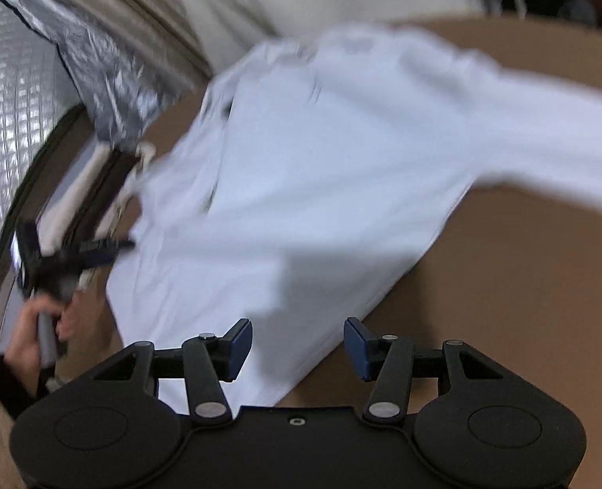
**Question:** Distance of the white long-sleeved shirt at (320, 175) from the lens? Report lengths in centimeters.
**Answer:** 29.2 cm

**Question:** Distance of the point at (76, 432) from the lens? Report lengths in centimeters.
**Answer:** 3.8 cm

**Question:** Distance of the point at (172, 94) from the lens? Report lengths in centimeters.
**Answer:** 100.3 cm

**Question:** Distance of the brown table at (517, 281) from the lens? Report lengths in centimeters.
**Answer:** 16.2 cm

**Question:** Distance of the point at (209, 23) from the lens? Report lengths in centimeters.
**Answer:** 64.8 cm

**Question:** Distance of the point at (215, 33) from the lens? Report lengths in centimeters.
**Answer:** 68.1 cm

